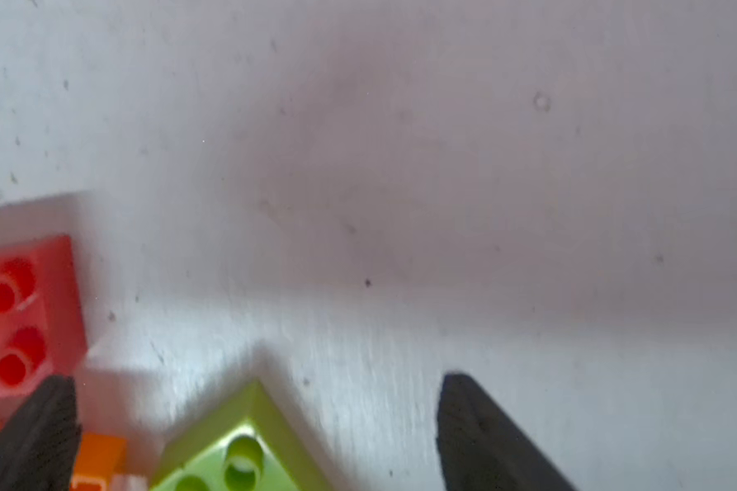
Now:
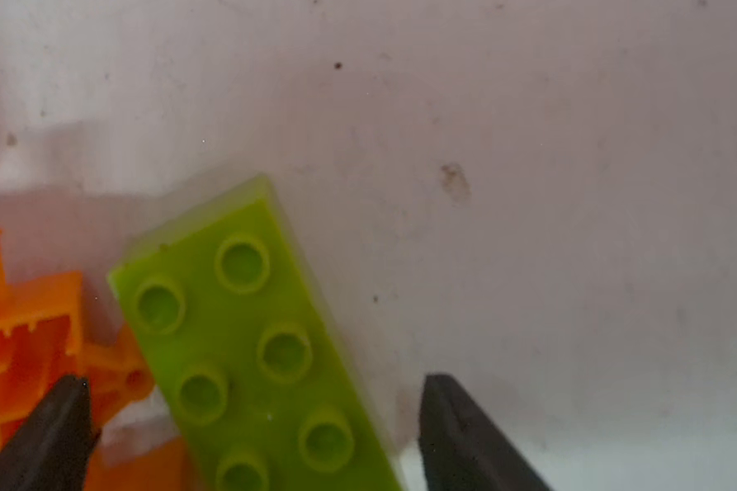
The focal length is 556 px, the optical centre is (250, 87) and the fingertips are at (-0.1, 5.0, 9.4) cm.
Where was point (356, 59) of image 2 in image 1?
[382, 278]
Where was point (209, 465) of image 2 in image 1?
out of view
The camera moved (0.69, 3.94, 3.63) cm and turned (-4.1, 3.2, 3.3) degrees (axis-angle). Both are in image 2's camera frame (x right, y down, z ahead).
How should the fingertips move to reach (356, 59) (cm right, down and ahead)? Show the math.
Same point in image 1: (382, 278)
Lens distortion: small, but non-square pixels can throw off triangulation
Depth ≈ 11.3 cm
Right of the camera = (x - centre x) * depth / focal length = (356 - 250) * 11.3 / 556 = 2.2 cm
Down from the camera = (y - centre y) * depth / focal length = (59 - 87) * 11.3 / 556 = -0.6 cm
From the fingertips = (right, down, depth) - fingertips = (2.2, -0.6, 11.3) - (-0.1, 5.0, 9.4) = (2.3, -5.6, 1.9) cm
Would closing now pinch that exact spot? no
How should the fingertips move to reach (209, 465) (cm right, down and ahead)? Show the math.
Same point in image 1: out of view, so can't triangulate
Depth ≈ 9.8 cm
Right of the camera ≈ -0.7 cm
Down from the camera ≈ 6.3 cm
From the fingertips = (right, down, depth) - fingertips = (-0.7, 6.3, 9.8) - (-0.1, 5.0, 9.4) = (-0.6, 1.3, 0.4) cm
Would closing now pinch that exact spot? maybe
